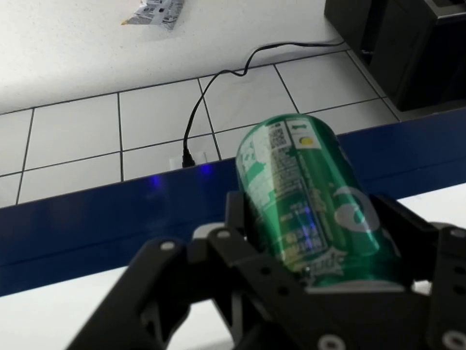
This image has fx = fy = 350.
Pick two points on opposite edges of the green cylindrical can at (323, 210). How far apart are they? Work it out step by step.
Real span ≈ 4.7 cm
Edges: (260, 245), (361, 190)
Span in the image = √((361 − 260)² + (245 − 190)²) = 115 px
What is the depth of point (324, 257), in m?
0.12
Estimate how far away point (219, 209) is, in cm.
26.2
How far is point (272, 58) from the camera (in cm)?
91.8
